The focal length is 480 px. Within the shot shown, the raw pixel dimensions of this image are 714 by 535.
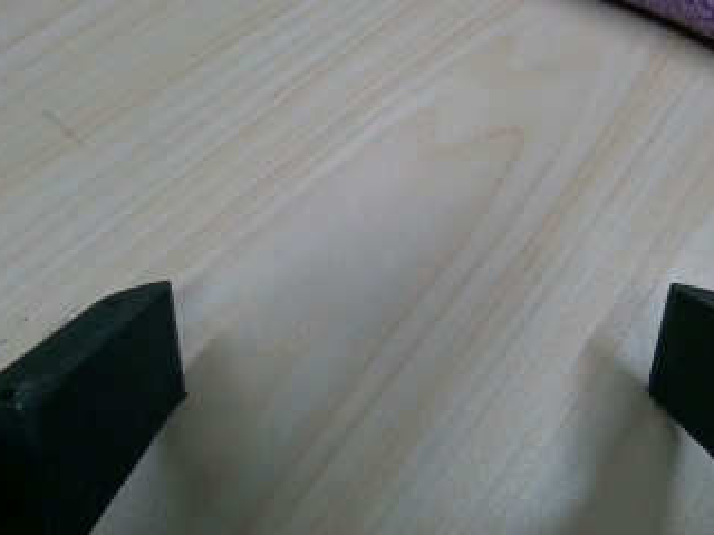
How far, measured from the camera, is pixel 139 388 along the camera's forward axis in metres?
0.072

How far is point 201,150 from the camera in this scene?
0.125 m

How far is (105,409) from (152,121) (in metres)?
0.090

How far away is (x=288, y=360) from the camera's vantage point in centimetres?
10.0

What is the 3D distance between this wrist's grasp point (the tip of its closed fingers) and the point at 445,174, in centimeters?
3.2

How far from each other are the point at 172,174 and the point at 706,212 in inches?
5.14

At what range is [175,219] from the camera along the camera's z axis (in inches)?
4.57

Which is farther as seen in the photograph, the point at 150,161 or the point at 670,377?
the point at 150,161

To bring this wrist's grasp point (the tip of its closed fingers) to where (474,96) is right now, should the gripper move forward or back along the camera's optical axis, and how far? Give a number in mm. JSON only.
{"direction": "forward", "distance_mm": 19}

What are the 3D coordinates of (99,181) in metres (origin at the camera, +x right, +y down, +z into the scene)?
(-0.064, -0.021, 0.122)

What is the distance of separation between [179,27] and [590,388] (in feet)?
0.490

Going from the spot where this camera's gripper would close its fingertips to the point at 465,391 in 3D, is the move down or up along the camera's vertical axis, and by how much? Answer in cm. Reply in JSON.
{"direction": "down", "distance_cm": 1.8}

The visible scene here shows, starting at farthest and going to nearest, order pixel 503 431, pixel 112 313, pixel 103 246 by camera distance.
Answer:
pixel 103 246, pixel 503 431, pixel 112 313

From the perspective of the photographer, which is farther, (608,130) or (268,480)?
(608,130)

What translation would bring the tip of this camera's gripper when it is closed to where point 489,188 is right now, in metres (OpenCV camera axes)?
(0.019, -0.026, 0.006)

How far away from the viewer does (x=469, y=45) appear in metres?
0.141

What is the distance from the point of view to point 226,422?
9.5cm

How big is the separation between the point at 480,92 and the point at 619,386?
0.273 ft

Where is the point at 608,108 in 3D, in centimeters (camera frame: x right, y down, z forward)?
(6.8, -4.3, 12.8)

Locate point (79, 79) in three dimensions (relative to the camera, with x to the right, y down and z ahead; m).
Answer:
(-0.079, -0.054, 0.138)

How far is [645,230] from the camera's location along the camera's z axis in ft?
0.365

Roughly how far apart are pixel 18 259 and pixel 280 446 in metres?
0.075

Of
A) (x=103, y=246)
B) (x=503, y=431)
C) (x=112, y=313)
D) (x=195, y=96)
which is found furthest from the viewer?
(x=195, y=96)

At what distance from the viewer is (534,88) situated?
0.435ft

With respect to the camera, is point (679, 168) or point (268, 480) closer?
point (268, 480)

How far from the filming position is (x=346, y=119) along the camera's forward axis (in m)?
0.129

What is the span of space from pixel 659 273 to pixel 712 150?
1.66 inches
